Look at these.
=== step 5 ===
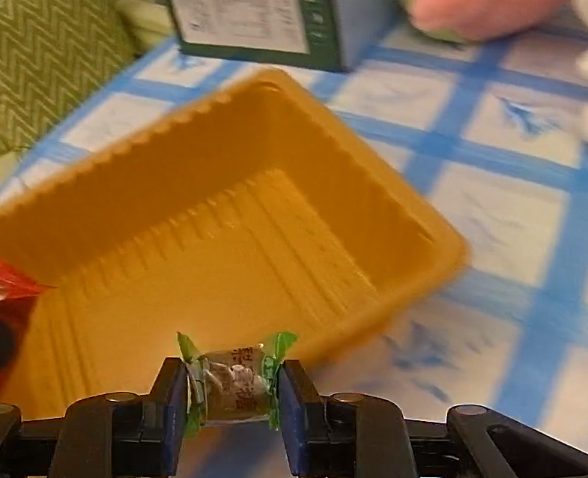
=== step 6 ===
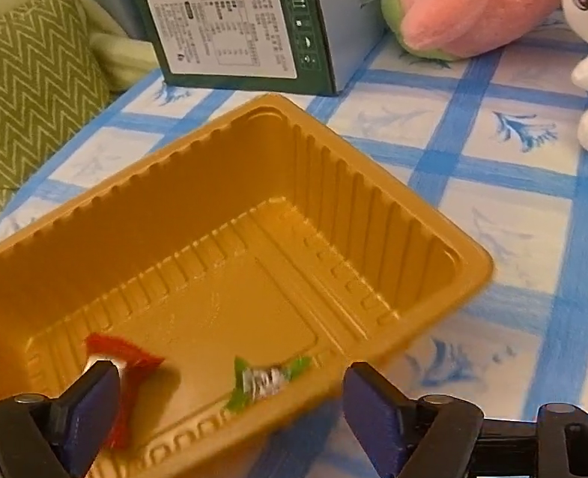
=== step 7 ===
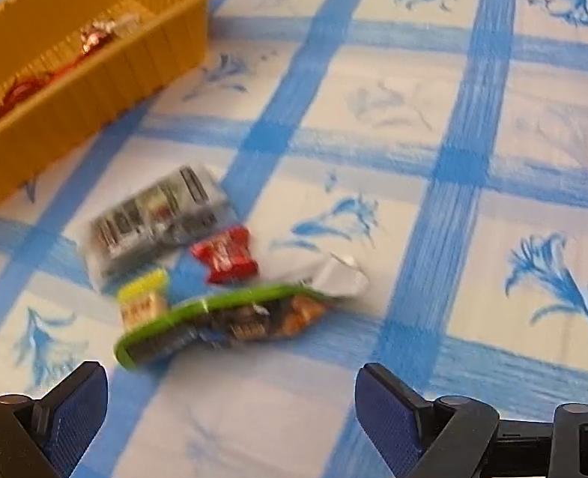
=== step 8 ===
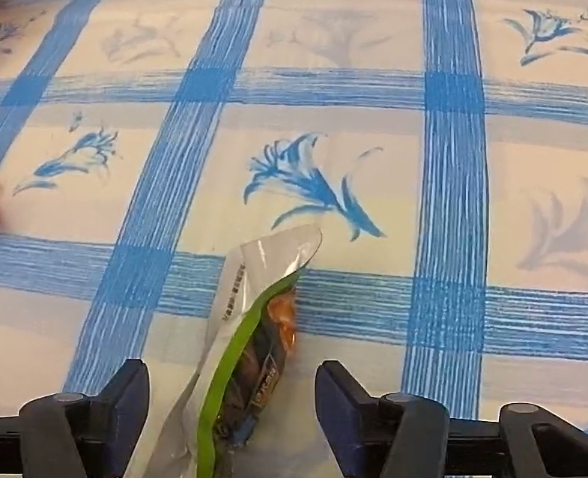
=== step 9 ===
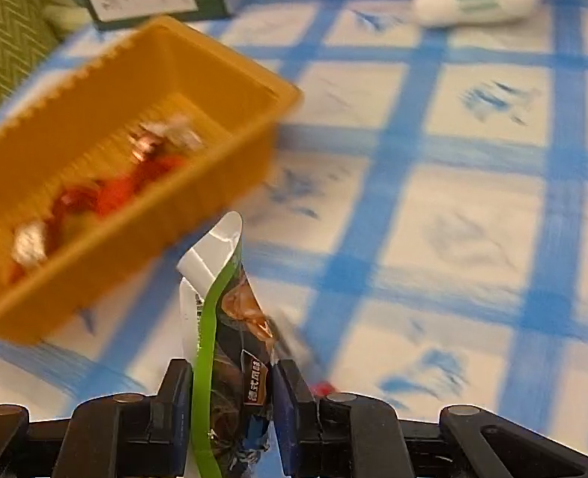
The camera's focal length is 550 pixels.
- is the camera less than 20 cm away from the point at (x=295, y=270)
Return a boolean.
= false
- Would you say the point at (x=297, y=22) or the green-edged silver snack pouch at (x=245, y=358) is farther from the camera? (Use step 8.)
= point at (x=297, y=22)
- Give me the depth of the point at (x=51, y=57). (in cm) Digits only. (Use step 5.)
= 109.0
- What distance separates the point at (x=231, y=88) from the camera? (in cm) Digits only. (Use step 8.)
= 27.1
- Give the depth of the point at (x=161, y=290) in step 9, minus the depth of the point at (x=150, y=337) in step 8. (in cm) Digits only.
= 15.4
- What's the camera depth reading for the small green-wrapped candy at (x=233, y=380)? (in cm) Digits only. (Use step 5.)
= 13.3
